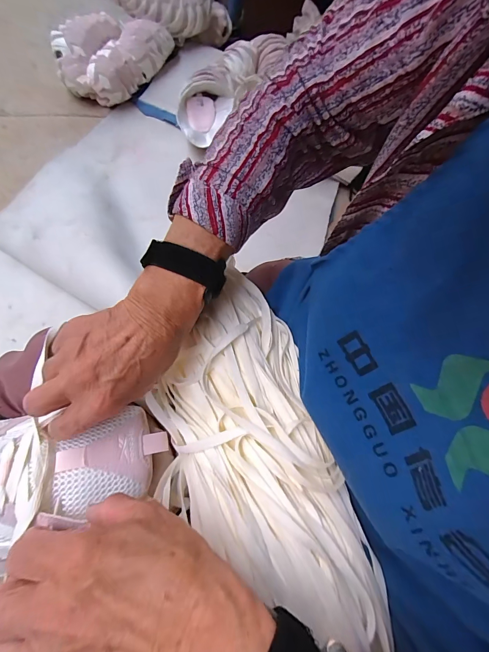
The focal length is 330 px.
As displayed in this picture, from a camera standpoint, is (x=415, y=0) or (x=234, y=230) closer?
(x=415, y=0)

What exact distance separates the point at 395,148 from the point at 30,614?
339 mm

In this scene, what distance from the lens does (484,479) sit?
0.594ft

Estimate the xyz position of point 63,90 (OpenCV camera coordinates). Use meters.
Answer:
(-0.632, -0.826, 1.020)

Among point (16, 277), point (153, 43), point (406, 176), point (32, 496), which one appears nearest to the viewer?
point (406, 176)

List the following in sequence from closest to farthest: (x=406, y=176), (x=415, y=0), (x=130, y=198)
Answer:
(x=415, y=0), (x=406, y=176), (x=130, y=198)

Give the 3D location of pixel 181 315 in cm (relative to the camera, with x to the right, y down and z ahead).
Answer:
(-4.9, -1.0, 24.9)

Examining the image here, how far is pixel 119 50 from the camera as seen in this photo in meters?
0.972

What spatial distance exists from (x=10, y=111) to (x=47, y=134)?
0.644 ft

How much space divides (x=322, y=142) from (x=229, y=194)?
91 mm

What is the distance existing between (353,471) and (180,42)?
5.045ft

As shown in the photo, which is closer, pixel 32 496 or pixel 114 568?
pixel 114 568

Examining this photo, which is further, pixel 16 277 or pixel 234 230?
pixel 16 277

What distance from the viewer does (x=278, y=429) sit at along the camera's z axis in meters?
0.286

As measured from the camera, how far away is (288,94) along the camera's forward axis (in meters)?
0.220

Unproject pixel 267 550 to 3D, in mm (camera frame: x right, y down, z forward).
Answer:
(14, 149, 250)

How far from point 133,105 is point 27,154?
0.395 meters

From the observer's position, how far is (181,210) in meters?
0.240

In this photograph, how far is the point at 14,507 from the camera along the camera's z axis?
24.1cm

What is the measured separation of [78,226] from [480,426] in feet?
2.641

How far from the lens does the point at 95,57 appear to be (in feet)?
3.059

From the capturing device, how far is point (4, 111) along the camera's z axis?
989 millimetres

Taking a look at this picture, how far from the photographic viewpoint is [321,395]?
10.50 inches
